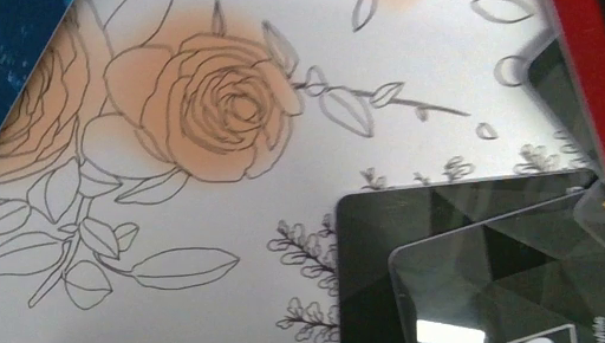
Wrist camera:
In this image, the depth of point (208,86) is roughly 0.090 metres.
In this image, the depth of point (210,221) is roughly 0.094 metres.
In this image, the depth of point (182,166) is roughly 0.092 metres.
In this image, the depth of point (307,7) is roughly 0.092 metres.
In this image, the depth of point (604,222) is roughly 0.110 metres.
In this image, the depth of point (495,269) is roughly 0.107 metres.
